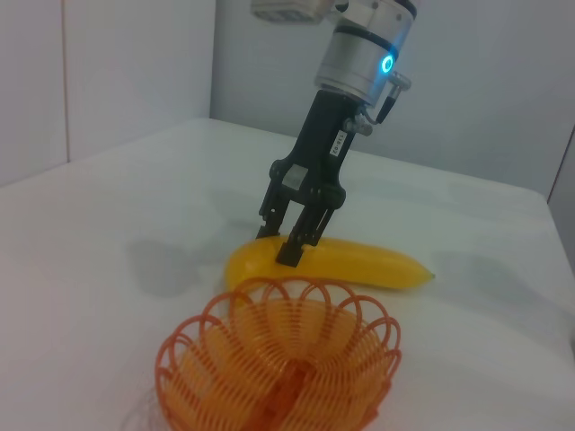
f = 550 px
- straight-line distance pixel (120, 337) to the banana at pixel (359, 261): 222 millimeters
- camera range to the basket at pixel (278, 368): 378 millimeters
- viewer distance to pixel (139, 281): 496 millimeters
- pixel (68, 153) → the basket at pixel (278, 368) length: 495 millimeters
